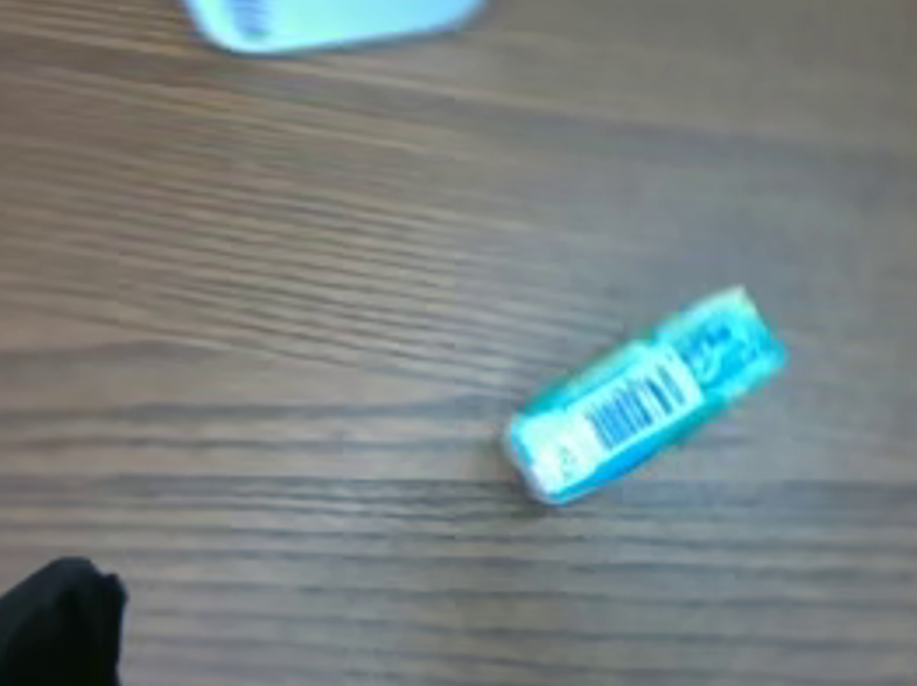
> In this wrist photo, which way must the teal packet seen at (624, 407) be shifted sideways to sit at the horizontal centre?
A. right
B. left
B
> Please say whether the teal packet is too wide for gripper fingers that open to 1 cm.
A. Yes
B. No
A
